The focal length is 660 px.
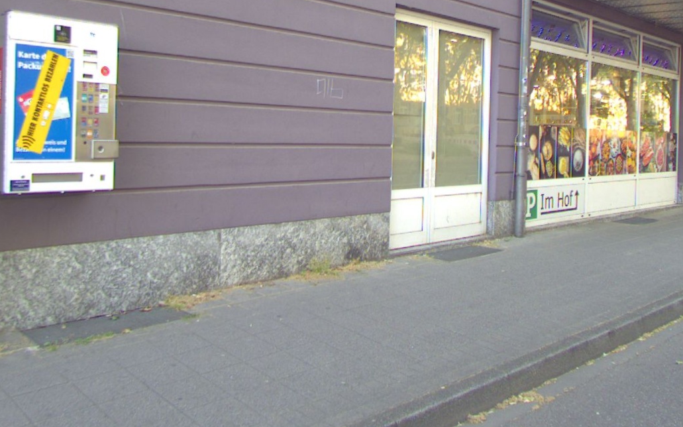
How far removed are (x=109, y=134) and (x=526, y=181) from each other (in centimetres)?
558

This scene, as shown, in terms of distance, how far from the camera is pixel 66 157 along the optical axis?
13.0 ft

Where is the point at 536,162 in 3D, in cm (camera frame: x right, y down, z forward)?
(259, -66, 886)

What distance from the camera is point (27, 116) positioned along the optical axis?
3.76 m

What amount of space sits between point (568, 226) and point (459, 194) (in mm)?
2186

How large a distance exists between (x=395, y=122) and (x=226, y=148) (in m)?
2.24

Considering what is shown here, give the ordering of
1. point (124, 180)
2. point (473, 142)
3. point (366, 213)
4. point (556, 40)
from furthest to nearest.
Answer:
point (556, 40) → point (473, 142) → point (366, 213) → point (124, 180)

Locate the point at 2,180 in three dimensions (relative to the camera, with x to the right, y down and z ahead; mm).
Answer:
(-2015, -190, 3839)

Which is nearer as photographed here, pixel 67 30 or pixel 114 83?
pixel 67 30

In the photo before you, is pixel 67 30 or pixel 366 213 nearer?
pixel 67 30

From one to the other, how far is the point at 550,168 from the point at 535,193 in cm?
47

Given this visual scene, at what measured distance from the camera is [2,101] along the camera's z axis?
3.80m

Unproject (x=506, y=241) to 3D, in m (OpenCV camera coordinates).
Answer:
(1.91, 0.29, 7.82)

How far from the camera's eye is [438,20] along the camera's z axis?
7.07 meters

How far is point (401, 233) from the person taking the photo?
6.93 metres

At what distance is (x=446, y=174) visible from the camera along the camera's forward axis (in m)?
7.48

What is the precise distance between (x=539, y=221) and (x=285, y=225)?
4.57 metres

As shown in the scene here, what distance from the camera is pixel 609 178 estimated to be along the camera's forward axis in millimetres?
10525

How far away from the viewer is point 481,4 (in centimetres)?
742

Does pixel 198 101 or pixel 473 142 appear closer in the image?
pixel 198 101

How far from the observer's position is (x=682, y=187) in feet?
42.1

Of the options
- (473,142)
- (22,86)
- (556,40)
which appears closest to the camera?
(22,86)

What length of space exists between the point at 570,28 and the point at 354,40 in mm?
6280
